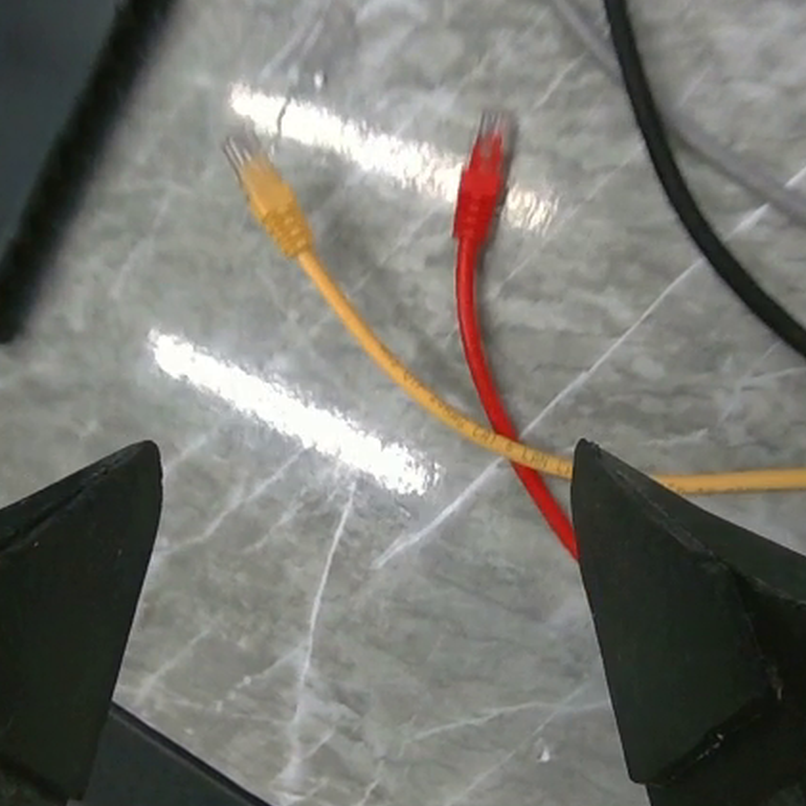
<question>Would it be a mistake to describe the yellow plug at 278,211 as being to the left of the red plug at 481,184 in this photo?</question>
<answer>no</answer>
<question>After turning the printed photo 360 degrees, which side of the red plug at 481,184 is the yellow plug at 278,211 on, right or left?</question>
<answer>left</answer>
